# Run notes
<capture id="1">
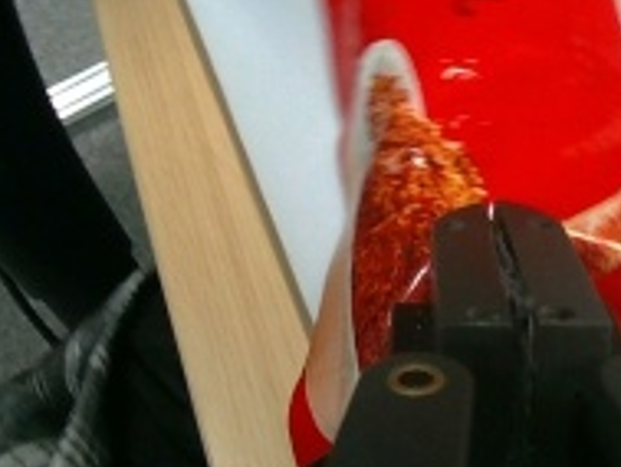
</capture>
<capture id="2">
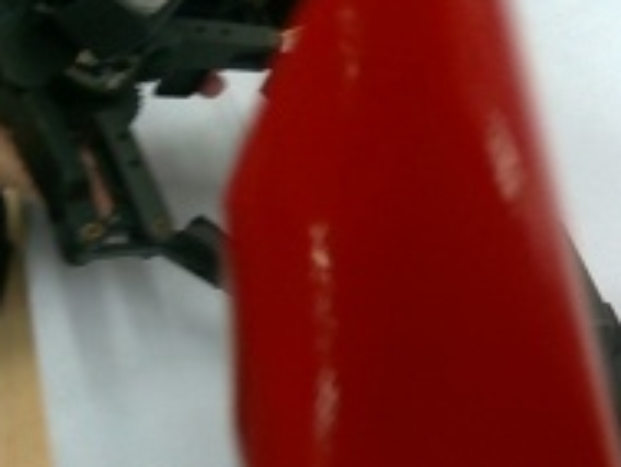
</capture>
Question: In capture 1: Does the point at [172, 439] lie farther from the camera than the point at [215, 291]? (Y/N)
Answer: Y.

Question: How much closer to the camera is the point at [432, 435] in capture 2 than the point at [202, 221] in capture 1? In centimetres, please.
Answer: 10.8 centimetres.

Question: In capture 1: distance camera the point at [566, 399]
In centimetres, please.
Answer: 7.1 centimetres.

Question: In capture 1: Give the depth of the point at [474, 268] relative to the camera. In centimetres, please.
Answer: 8.3 centimetres.

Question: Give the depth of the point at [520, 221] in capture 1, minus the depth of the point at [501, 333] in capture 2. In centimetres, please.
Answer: 3.2 centimetres.

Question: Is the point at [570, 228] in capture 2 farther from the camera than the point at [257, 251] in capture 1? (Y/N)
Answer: Y.

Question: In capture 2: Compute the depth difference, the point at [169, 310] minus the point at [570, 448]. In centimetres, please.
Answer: 25.2 centimetres.

